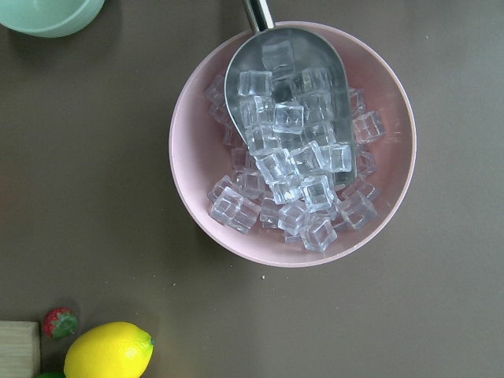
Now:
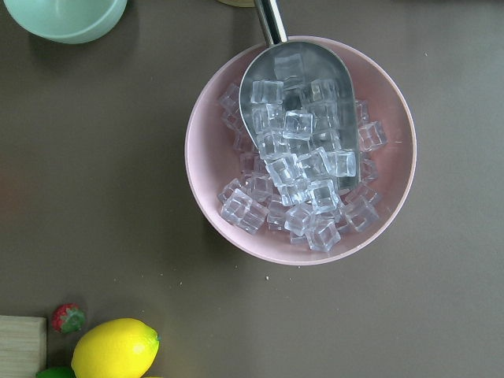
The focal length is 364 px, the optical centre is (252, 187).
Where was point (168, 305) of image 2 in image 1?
[161, 307]
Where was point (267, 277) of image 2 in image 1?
[263, 276]
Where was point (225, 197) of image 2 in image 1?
[216, 195]
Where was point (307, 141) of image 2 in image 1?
[299, 134]
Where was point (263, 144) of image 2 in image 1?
[252, 139]
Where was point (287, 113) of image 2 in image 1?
[276, 106]
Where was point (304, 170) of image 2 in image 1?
[296, 166]
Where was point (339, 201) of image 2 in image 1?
[335, 198]
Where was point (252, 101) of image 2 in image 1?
[239, 93]
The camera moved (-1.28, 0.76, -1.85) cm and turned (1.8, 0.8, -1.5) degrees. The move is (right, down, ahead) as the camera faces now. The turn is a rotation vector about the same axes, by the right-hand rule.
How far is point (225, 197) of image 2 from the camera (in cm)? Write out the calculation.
In image 1: (216, 195)
Lens distortion: small
With the camera's turn undone = (216, 195) rotated by (-1.8, -0.8, 1.5) degrees = (210, 205)
Parallax in x = 210 − 225 = -15 px
Pixels from centre = 210 − 252 = -42 px
Depth = (focal length × move right − pixels from centre × move ahead) / parallax = (364 × (-1.28) − (-42) × (-1.85)) / (-15) = (-465.92 − 77.7) / (-15) = -543.62 / (-15) = 36.2 cm
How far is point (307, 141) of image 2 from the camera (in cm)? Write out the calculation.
In image 1: (299, 134)
Lens distortion: small
With the camera's turn undone = (299, 134) rotated by (-1.8, -0.8, 1.5) degrees = (295, 147)
Parallax in x = 295 − 307 = -12 px
Pixels from centre = 295 − 252 = 43 px
Depth = (focal length × move right − pixels from centre × move ahead) / parallax = (364 × (-1.28) − 43 × (-1.85)) / (-12) = (-465.92 − (-79.55)) / (-12) = -386.37 / (-12) = 32.2 cm
